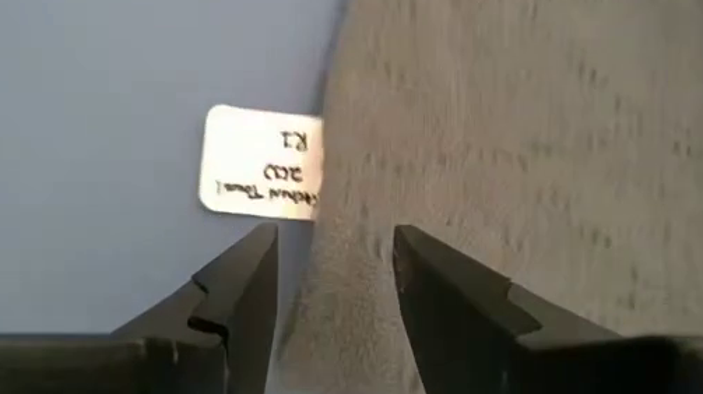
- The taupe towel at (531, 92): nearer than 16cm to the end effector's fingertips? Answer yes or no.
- yes
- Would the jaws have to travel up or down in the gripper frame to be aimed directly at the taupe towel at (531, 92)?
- up
